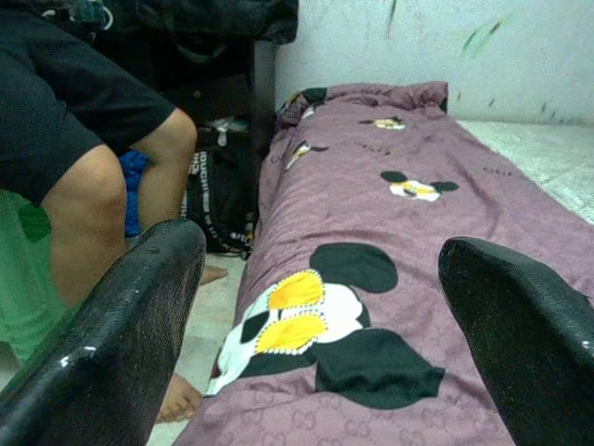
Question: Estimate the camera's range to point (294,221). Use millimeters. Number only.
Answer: 557

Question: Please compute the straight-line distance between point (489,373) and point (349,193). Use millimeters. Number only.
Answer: 561

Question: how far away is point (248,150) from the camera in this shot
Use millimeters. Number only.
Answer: 1121

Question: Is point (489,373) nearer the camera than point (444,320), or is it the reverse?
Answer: point (489,373)

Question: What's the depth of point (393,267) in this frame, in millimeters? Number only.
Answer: 436

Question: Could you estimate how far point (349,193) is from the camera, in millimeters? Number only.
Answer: 634

